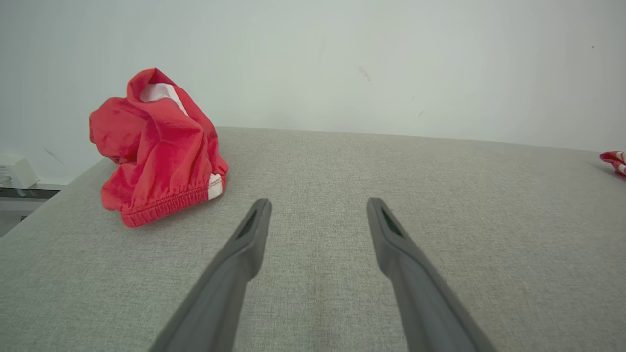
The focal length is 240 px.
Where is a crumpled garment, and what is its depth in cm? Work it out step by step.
Pixel: (156, 151)
Edges: (111, 159), (211, 122)
Apparent size = sqrt((211 - 111)^2 + (159 - 122)^2) = 107 px
Physical size: about 11.4 cm
Distance = focal length * physical size / apparent size = 240 * 11.4 / 107 = 25.6 cm
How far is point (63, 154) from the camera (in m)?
0.688
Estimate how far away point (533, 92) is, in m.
0.608
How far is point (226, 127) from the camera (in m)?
0.445
